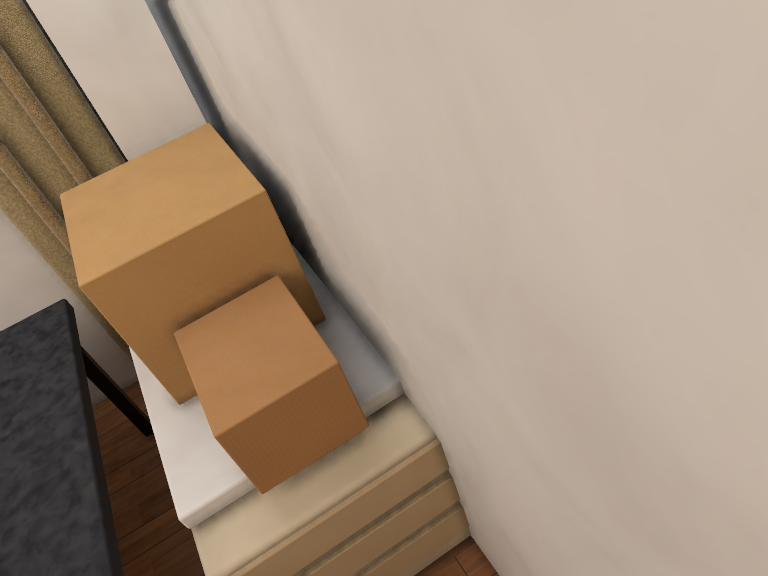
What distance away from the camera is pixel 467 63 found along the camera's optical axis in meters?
0.449

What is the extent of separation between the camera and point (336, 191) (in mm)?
1054

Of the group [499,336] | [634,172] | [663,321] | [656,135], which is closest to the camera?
[656,135]

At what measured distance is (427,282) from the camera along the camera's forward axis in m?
0.846

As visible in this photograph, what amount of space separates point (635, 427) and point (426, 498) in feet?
3.776

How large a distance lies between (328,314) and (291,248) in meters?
0.290

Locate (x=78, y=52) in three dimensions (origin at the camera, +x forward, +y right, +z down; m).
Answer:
(1.618, -0.842, -0.649)

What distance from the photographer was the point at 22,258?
222.8cm

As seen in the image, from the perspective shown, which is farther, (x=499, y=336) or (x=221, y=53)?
(x=221, y=53)

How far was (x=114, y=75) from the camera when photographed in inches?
66.52

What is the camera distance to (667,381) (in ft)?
1.421

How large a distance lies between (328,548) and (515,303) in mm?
1103

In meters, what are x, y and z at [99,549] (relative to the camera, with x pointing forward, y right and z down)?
(1.343, -0.651, 0.598)

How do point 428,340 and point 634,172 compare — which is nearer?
point 634,172

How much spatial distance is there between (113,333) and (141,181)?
42.46 inches

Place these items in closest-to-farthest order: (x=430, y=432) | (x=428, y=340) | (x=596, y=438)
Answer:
(x=596, y=438) → (x=428, y=340) → (x=430, y=432)

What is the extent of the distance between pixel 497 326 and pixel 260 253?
955mm

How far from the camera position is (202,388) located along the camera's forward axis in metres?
1.315

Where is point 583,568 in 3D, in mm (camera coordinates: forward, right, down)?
(901, 306, 431)

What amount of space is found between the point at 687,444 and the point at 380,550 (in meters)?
1.313

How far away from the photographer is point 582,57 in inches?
13.30

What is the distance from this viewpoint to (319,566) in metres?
1.497

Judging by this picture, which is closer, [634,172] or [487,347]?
[634,172]
